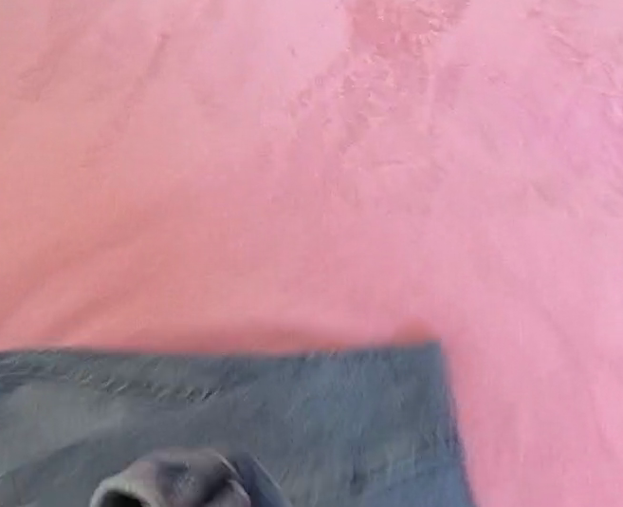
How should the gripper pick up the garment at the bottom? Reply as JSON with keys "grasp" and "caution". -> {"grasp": "pinch a fold or edge of the fabric and lift slowly", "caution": "avoid grabbing the cloth underneath"}
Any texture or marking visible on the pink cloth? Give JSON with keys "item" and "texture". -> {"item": "pink cloth", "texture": "uneven, with darker rumpled patches near the top"}
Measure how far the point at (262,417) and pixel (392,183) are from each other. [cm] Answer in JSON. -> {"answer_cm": 14.0}
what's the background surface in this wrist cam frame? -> pink, soft-looking fabric
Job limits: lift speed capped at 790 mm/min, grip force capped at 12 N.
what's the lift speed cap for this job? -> 790 mm/min
